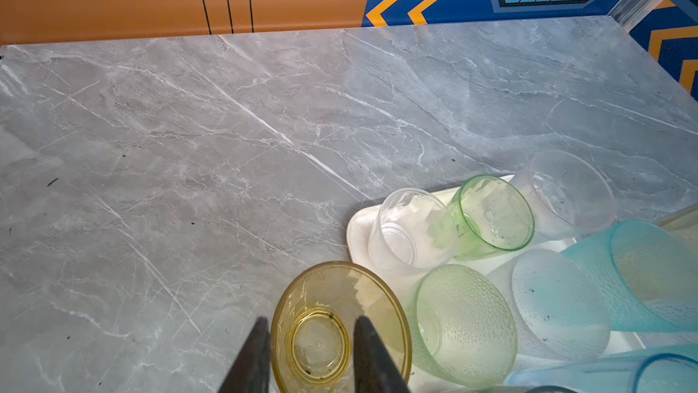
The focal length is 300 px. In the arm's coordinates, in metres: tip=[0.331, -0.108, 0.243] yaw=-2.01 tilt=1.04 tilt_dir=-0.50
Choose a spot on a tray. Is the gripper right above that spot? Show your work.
Tray: pixel (424, 383)
Spot straight below the gripper: (294, 352)
Error right in the picture ≈ 0.128 m
Error up in the picture ≈ -0.019 m
Picture right, in the arm's axes = (cos(yaw), sin(yaw)) = (cos(-2.01), sin(-2.01)) = (-0.425, -0.905)
Picture up, in the arm's axes = (-sin(yaw), cos(yaw)) = (0.905, -0.425)
Move = error right * picture right + error up * picture up = 0.128 * (-0.425, -0.905) + (-0.019) * (0.905, -0.425) = (-0.072, -0.108) m
Target = tip + move = (0.331, -0.108) + (-0.072, -0.108) = (0.259, -0.216) m
Distance to move = sqrt((-0.072)^2 + (-0.108)^2) = 0.130 m
Lined up (within 0.02 m)? 0.130 >= 0.02, so no
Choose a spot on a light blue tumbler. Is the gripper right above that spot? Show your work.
Light blue tumbler: pixel (644, 269)
Spot straight below the gripper: (294, 352)
Error right in the picture ≈ 0.276 m
Error up in the picture ≈ 0.051 m
Picture right, in the arm's axes = (cos(yaw), sin(yaw)) = (cos(-2.01), sin(-2.01)) = (-0.425, -0.905)
Picture up, in the arm's axes = (-sin(yaw), cos(yaw)) = (0.905, -0.425)
Move = error right * picture right + error up * picture up = 0.276 * (-0.425, -0.905) + 0.051 * (0.905, -0.425) = (-0.071, -0.271) m
Target = tip + move = (0.331, -0.108) + (-0.071, -0.271) = (0.260, -0.379) m
Distance to move = sqrt((-0.071)^2 + (-0.271)^2) = 0.280 m
Lined up (within 0.02 m)? 0.280 >= 0.02, so no
